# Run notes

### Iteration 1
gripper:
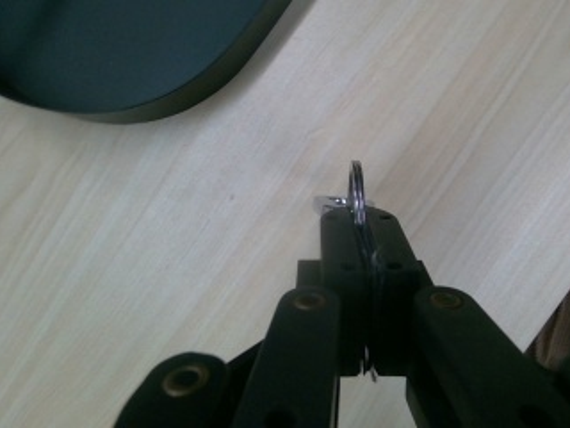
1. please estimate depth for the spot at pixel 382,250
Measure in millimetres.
89

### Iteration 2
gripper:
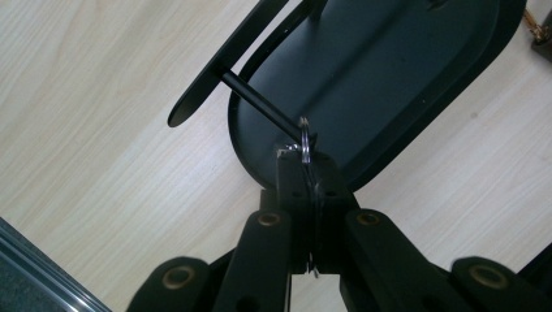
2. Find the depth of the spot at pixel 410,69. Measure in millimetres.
269
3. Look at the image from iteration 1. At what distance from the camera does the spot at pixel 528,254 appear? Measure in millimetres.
178

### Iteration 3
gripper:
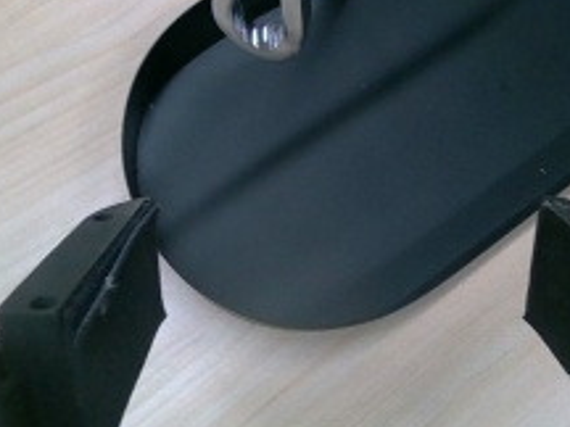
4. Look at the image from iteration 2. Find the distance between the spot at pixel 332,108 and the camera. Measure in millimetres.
274
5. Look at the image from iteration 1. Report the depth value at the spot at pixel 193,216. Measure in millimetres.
184
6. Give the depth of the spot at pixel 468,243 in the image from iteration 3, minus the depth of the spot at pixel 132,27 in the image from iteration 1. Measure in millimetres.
76
